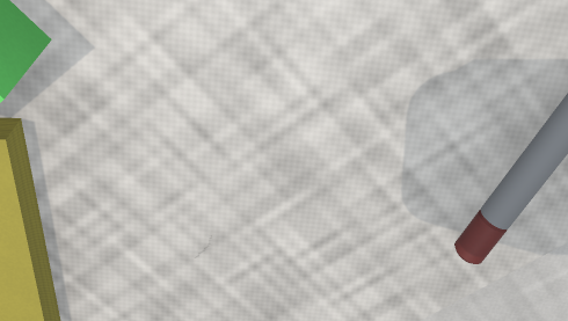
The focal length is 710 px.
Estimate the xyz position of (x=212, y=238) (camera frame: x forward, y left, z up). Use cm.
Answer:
(19.4, 1.9, -2.1)

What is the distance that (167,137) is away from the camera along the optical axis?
0.177 meters

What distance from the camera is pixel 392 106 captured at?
0.170m

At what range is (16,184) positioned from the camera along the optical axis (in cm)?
17.6

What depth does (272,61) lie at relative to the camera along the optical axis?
165 mm

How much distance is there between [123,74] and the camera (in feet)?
0.552

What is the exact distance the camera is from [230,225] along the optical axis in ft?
0.629

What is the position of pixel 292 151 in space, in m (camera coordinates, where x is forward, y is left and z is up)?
(0.178, -0.002, 0.002)

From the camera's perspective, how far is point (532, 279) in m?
0.200

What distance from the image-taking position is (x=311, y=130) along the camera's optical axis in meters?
0.175

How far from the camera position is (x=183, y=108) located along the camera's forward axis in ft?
0.566
